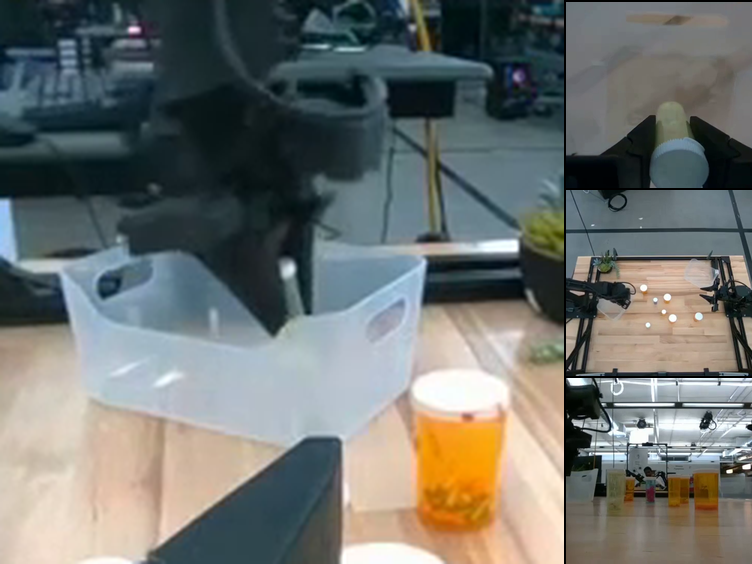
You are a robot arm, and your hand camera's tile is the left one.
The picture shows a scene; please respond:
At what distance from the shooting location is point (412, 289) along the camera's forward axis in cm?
57.1

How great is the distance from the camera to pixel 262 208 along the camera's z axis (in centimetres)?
52.4

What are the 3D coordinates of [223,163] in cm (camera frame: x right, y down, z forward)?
(-2.9, -6.2, 52.2)

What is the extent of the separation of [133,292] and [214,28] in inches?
8.56

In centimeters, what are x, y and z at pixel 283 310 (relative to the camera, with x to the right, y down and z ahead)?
(0.3, 1.6, 55.0)

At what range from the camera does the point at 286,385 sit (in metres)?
0.525

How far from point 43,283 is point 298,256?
265 mm

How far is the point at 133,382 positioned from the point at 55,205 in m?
0.609

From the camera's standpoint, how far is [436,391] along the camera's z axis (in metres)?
0.446

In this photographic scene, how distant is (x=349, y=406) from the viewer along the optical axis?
542 mm

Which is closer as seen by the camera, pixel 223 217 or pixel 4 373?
pixel 223 217

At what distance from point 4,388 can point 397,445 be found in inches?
10.19

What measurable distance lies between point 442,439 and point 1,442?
0.855 ft

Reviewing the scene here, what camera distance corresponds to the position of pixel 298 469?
3.71 inches

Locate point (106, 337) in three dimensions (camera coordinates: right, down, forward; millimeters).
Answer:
(-99, 33, 582)

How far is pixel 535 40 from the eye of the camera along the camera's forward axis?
493.2cm

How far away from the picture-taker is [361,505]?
1.568ft

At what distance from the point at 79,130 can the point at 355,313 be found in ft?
2.455

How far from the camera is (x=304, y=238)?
575mm
